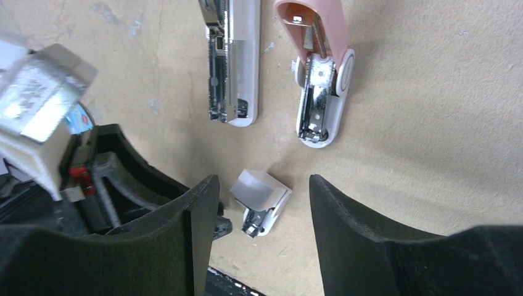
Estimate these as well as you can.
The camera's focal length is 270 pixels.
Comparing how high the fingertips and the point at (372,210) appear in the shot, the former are higher.
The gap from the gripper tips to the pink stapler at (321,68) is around 7.0 cm.
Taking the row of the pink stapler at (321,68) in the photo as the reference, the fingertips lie below it.
